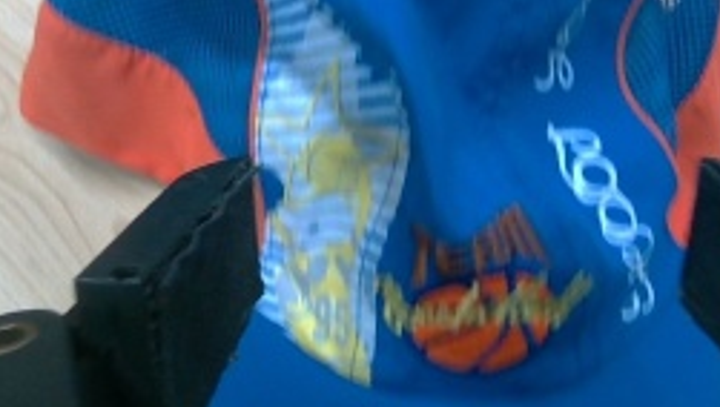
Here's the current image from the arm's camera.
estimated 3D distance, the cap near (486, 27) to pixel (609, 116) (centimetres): 4.3
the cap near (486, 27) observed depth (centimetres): 10.9
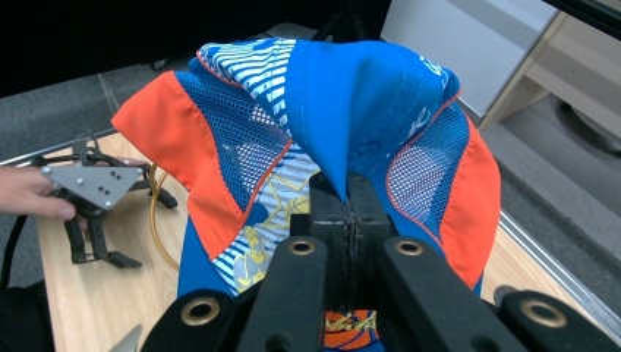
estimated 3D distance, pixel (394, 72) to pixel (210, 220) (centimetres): 9.7
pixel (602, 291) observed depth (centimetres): 109.9
